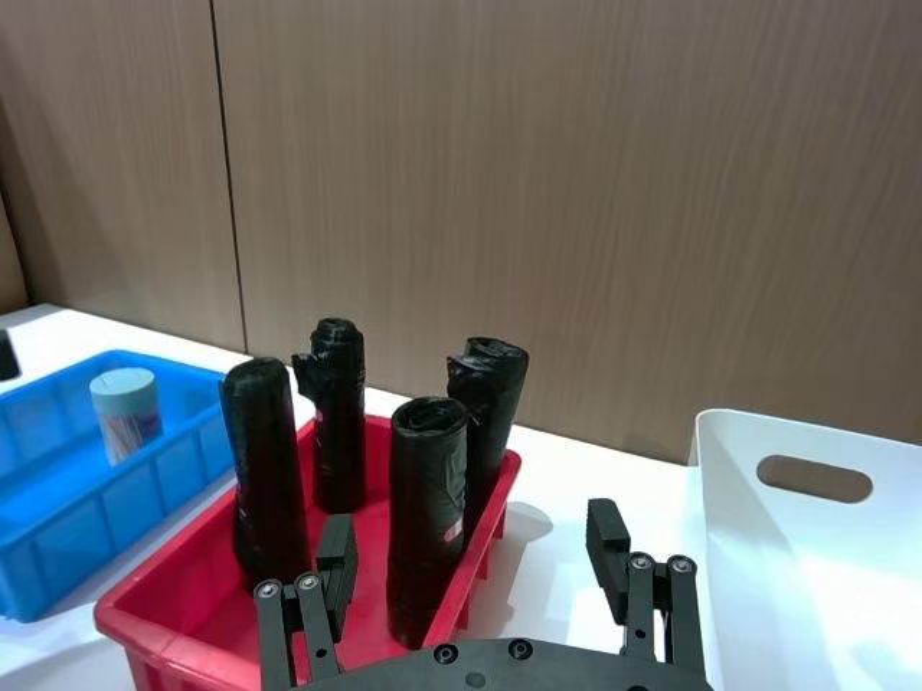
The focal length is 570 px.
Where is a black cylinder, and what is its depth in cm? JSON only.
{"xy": [427, 425], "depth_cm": 30.7}
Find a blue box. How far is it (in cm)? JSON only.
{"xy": [75, 510], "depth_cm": 36.7}
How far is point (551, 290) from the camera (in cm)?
56.2
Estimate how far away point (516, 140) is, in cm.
52.4
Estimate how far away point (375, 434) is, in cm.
48.3
